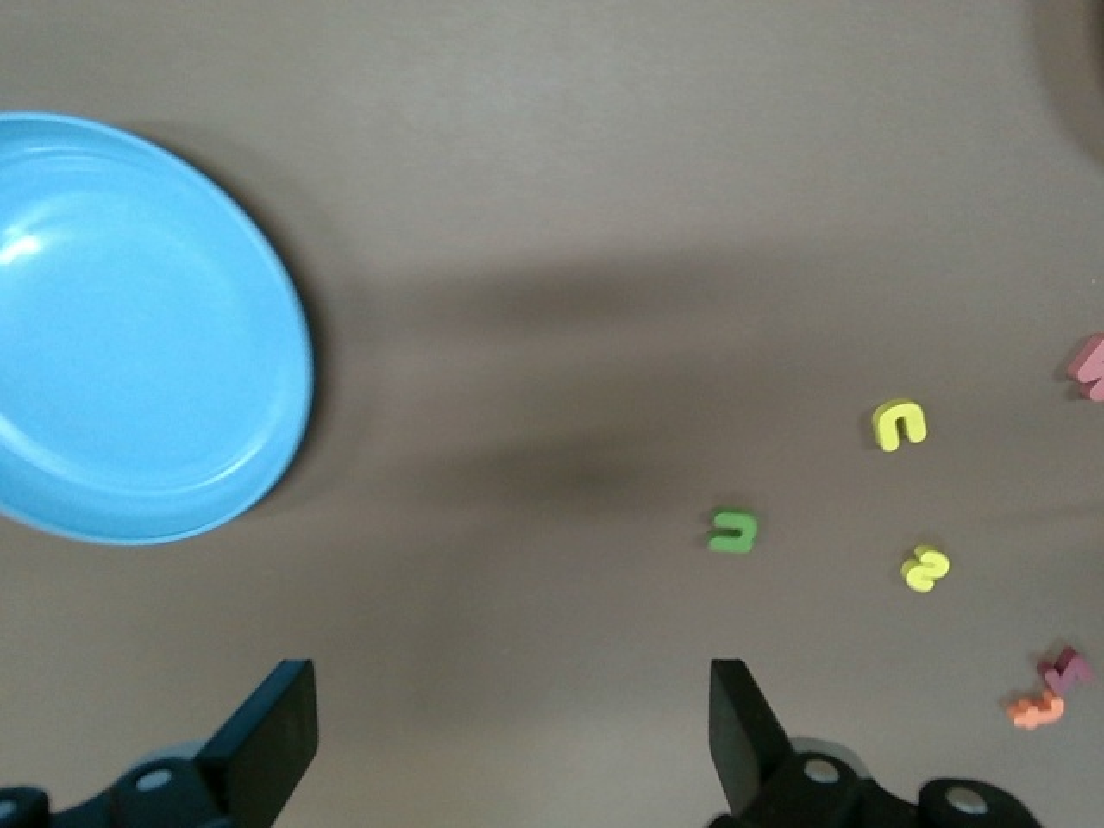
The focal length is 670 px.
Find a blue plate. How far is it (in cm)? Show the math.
Pixel: (121, 328)
Edge pixels: (156, 145), (156, 544)
Size in pixels = 544 - 145 = 399 px
Real size ≈ 18.9 cm
Depth = focal length · real size / size in pixels = 670 · 18.9 / 399 = 31.7 cm
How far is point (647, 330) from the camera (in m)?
0.328
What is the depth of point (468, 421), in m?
0.341
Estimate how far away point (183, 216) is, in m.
0.298
